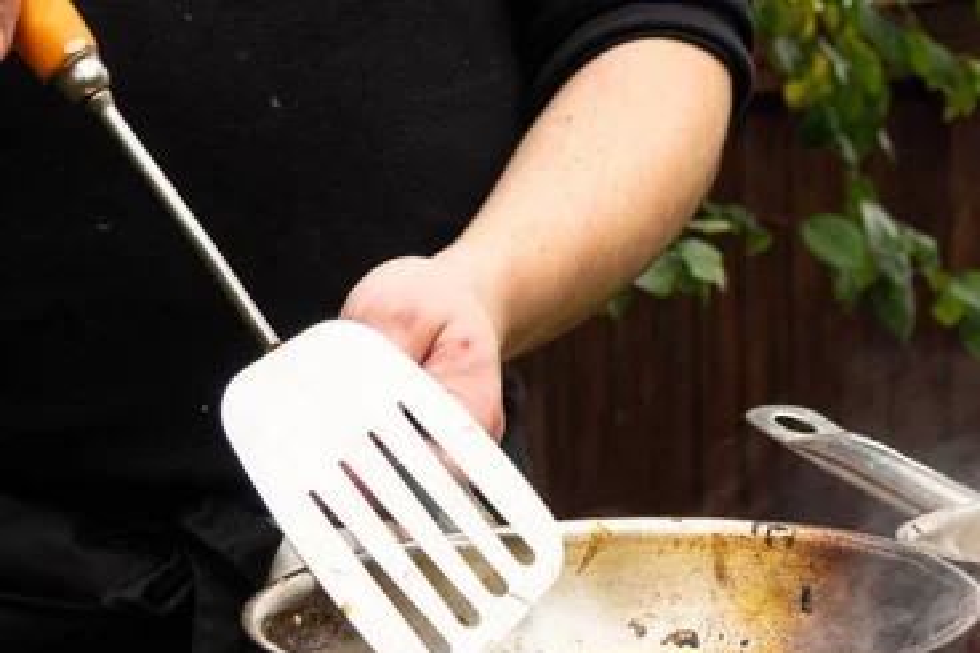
<question>distance camera the surface at 486,89
1: 6.01 meters 2: 2.47 meters 3: 1.58 meters 4: 3.85 meters</question>
<answer>3</answer>
<question>Camera-to-metal rod of tool seen at 105,107 range?
1: 4.08 meters 2: 2.80 meters 3: 1.92 meters 4: 1.32 meters</question>
<answer>4</answer>
<question>Give me the depth of the surface at 46,326.
1: 1.49 meters 2: 2.51 meters 3: 4.25 meters 4: 7.18 meters</question>
<answer>1</answer>
